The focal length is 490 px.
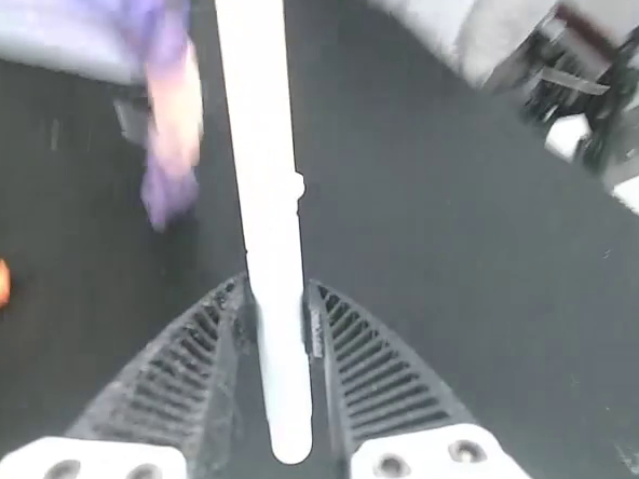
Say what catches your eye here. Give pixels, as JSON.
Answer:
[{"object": "long white plastic stick pen", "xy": [261, 138]}]

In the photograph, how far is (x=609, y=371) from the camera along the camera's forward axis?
0.317 m

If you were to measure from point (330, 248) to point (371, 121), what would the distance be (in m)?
0.096

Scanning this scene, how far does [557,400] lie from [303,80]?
25.6 cm

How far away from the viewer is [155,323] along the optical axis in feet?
0.838

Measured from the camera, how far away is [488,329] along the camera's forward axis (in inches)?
11.99

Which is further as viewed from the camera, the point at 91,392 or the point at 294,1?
the point at 294,1

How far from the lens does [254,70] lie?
0.098 m

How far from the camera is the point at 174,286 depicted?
0.263 metres

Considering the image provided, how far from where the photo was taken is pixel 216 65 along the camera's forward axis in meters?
0.309

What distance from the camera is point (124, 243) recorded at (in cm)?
26.2

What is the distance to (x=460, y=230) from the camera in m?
0.320

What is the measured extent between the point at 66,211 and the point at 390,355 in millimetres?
220

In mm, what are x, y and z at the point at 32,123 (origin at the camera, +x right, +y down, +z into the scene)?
(-158, -64, 268)

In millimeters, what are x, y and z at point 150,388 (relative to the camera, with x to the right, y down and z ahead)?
(-30, 27, 89)

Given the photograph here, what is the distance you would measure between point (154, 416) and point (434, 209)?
0.262 m

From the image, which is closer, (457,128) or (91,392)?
(91,392)
